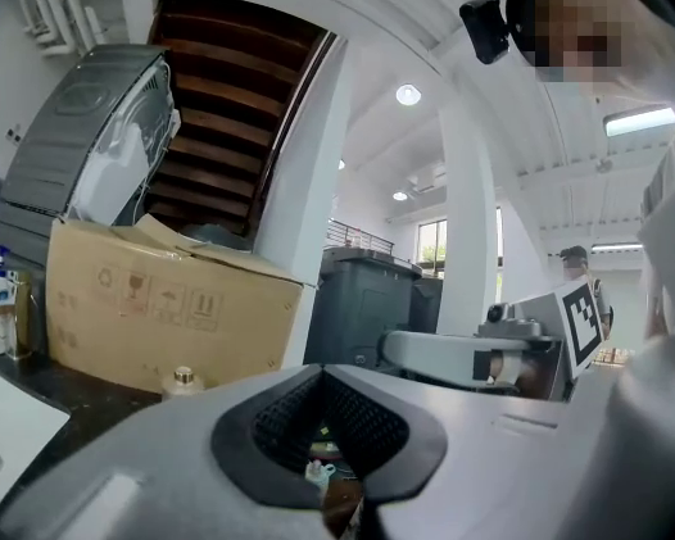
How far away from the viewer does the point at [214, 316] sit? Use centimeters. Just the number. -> 28.7
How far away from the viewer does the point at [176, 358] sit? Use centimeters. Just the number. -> 25.7
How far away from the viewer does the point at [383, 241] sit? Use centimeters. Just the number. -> 725.5
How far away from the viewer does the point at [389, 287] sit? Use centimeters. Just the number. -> 94.6
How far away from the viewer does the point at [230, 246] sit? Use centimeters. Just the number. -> 116.4
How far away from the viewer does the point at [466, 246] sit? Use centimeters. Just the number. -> 97.6
